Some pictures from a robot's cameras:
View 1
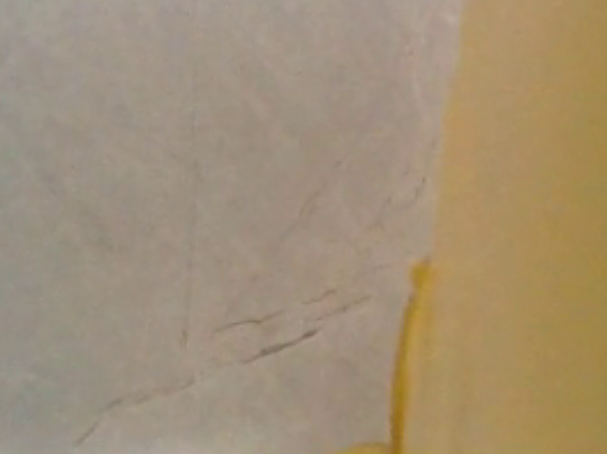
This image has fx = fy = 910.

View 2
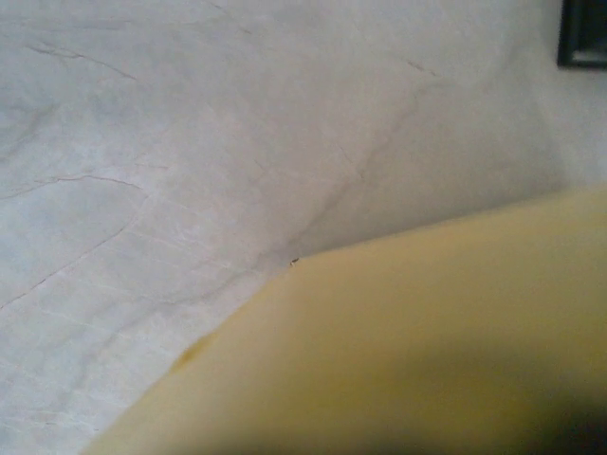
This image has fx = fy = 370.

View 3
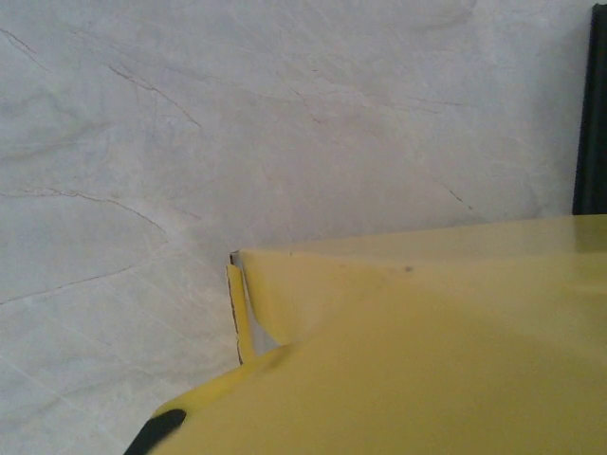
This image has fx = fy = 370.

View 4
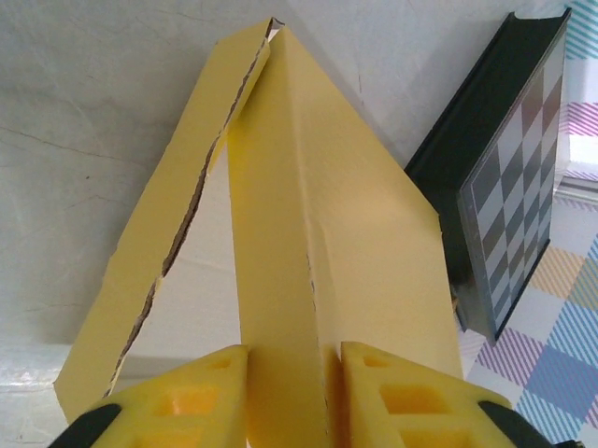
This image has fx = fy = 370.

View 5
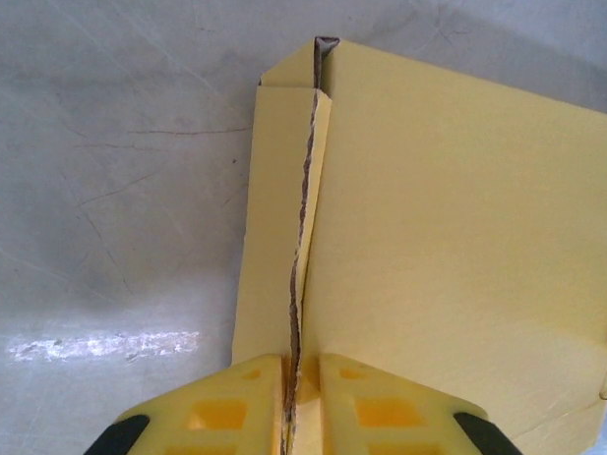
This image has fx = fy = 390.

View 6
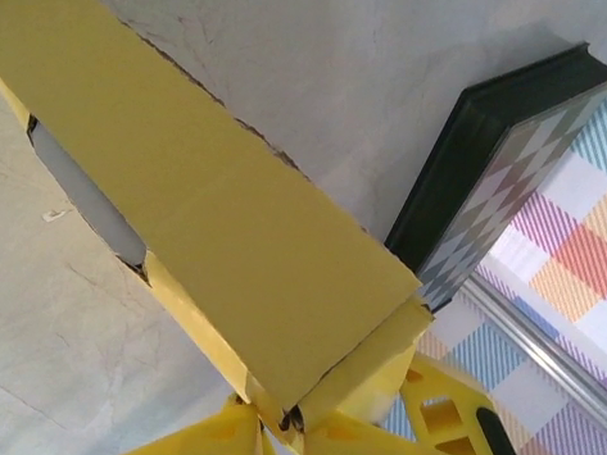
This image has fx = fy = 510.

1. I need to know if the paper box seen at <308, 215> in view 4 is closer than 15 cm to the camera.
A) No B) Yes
B
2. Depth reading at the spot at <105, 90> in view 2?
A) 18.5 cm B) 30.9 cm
A
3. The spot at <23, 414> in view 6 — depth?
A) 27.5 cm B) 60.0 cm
A
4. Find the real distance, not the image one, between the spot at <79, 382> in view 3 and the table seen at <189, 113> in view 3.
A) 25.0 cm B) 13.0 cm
B
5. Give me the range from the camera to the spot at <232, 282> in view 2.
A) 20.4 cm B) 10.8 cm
A
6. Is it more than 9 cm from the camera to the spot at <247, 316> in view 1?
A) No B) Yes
B
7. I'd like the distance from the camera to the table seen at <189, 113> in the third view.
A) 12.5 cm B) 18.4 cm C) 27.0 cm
B
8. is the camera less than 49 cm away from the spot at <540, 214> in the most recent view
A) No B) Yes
A
